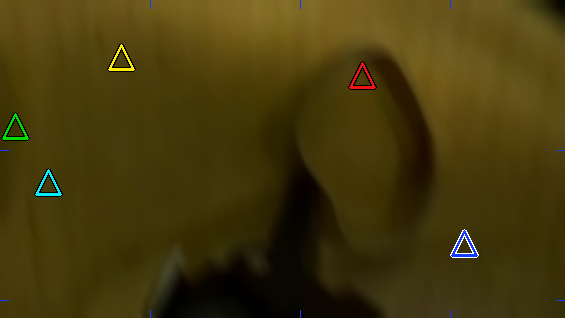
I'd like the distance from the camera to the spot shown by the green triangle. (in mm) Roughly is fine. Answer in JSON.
{"result_mm": 165}
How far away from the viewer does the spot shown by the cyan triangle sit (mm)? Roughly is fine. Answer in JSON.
{"result_mm": 169}
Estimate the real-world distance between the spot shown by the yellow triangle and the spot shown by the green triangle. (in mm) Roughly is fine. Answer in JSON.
{"result_mm": 33}
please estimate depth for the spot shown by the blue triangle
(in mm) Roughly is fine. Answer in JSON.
{"result_mm": 165}
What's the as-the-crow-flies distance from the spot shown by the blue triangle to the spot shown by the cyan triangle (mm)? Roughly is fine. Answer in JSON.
{"result_mm": 109}
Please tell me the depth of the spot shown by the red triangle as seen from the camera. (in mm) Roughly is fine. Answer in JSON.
{"result_mm": 152}
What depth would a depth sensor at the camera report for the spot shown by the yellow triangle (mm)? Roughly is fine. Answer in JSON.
{"result_mm": 156}
